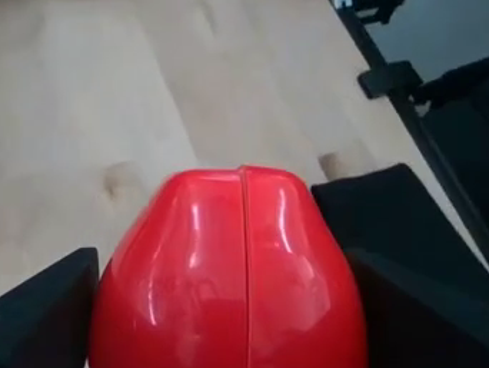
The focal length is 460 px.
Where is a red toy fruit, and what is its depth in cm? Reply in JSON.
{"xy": [229, 347], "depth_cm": 7.9}
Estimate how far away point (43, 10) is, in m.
0.398
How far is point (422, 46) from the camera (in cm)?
135.2
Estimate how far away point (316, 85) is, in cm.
39.7
